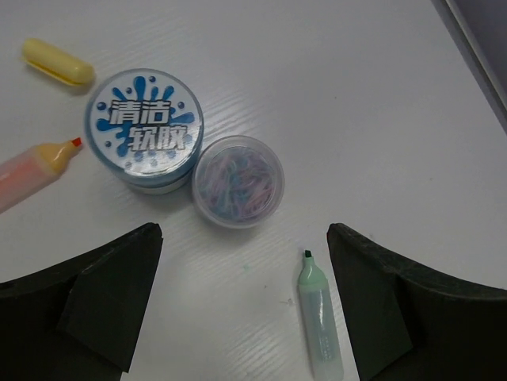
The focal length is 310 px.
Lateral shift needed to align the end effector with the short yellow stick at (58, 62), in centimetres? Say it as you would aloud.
thirteen centimetres left
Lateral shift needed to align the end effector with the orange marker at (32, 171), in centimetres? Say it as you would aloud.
fourteen centimetres left
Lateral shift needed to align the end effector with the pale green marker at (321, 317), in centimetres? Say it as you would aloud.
six centimetres right
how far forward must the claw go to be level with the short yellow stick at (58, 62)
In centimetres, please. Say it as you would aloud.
twelve centimetres
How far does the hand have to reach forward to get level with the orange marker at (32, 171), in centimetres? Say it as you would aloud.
six centimetres
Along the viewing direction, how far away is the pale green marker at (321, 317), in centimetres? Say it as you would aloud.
twenty-four centimetres
